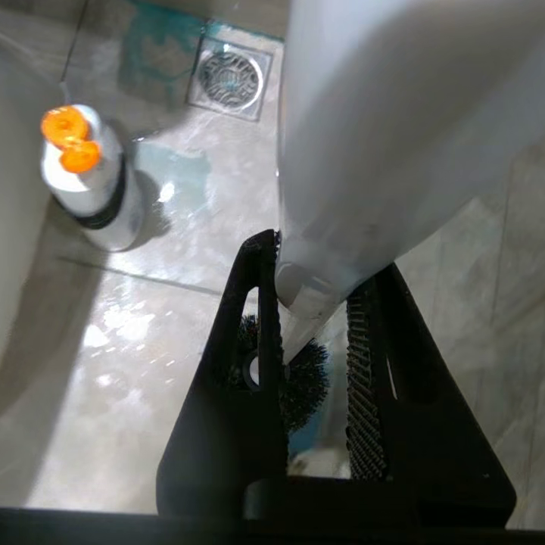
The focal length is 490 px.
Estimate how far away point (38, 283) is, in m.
0.60
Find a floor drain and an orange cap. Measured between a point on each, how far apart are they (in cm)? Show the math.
Floor drain: at (230, 78), depth: about 65.7 cm
Orange cap: at (81, 157), depth: about 34.7 cm
Offset in the image plane: about 19.6 cm
Depth offset = 65.7 - 34.7 = 31.0 cm
Straight-line distance = sqrt(offset in the image plane^2 + depth offset^2) = sqrt(19.6^2 + 31.0^2) = 36.7 cm
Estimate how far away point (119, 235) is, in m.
0.56
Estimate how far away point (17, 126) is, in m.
0.52
